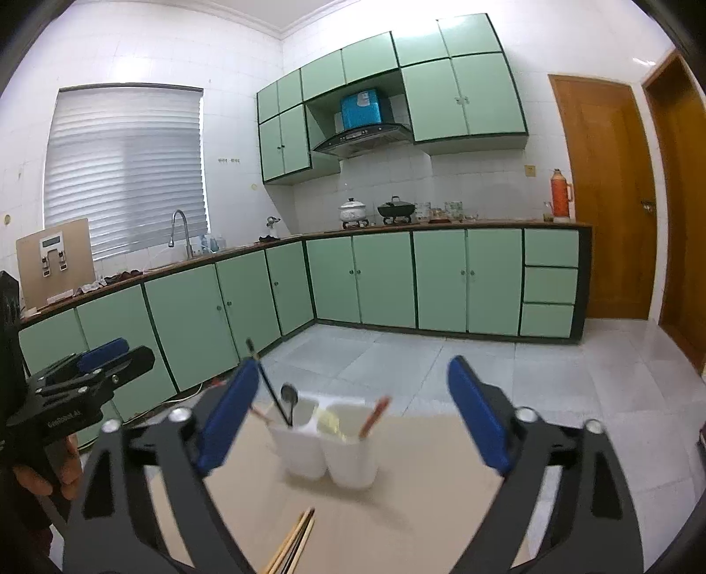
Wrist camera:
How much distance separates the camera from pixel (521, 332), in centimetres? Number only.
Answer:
151.0
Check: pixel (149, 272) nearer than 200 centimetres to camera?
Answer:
Yes.
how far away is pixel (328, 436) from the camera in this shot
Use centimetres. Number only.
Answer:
29.1
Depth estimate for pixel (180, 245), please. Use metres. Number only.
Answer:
1.748
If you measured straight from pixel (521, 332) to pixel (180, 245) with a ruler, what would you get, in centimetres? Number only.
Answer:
250.3
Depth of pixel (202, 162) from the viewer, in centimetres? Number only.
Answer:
184.8
